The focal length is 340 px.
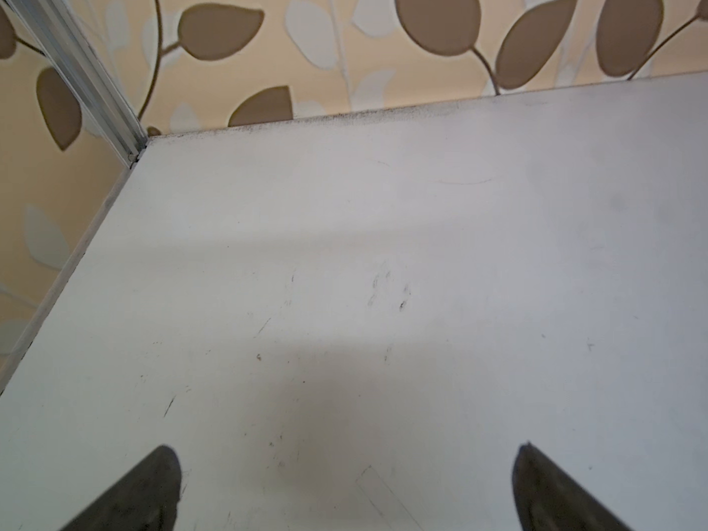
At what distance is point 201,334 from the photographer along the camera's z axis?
266 mm

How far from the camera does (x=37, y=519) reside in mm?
200

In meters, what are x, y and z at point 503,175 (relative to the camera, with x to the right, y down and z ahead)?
(0.147, -0.082, 0.336)

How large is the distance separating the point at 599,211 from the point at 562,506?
11.54 inches

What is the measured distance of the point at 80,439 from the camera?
226 millimetres

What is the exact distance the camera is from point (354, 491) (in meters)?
0.191

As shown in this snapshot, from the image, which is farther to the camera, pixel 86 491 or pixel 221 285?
pixel 221 285

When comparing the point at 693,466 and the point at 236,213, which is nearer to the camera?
the point at 693,466

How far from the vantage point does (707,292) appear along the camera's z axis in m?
0.240

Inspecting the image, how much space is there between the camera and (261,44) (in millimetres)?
411

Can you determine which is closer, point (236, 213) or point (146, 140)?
point (236, 213)

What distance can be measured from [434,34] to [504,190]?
0.685ft

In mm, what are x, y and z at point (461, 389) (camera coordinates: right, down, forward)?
(70, 76, 218)

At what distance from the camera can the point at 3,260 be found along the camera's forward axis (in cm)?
32.7

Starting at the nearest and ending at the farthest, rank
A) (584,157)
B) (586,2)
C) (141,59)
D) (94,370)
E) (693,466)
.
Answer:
(693,466) < (94,370) < (584,157) < (586,2) < (141,59)

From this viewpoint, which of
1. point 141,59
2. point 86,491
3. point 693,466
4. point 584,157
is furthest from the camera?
point 141,59

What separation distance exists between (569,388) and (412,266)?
133mm

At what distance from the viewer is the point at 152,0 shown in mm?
381

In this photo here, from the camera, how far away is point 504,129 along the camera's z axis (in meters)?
0.379

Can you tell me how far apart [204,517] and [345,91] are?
1.460 feet

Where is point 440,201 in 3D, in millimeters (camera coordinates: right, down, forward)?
(83, -57, 324)

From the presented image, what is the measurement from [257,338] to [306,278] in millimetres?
61

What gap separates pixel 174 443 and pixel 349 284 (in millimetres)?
162
